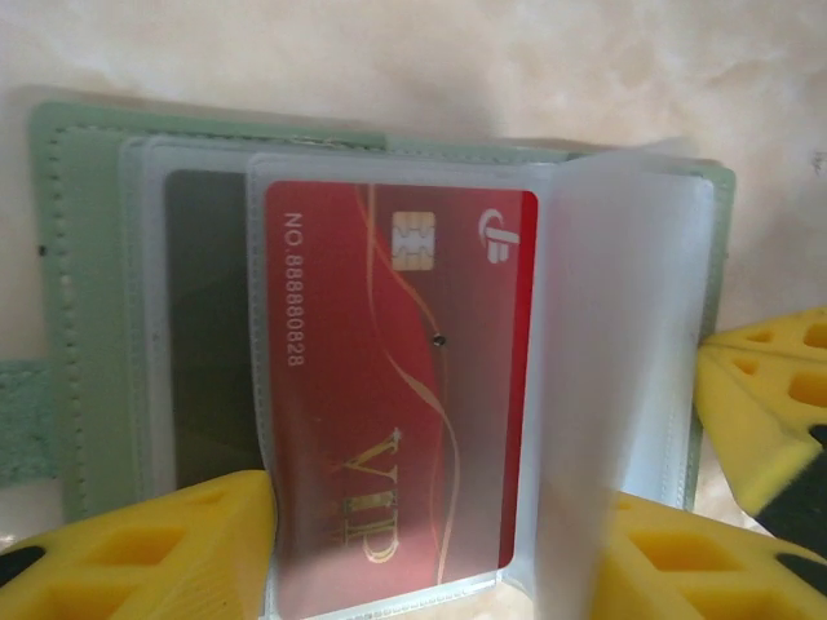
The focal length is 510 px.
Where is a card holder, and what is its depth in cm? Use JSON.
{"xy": [78, 258], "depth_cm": 8.1}
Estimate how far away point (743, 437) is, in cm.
12.1
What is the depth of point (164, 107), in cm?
8.6
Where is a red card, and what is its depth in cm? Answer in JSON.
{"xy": [402, 389], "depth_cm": 9.7}
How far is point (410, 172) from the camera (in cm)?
9.4
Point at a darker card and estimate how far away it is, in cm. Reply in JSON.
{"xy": [208, 336], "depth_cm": 8.7}
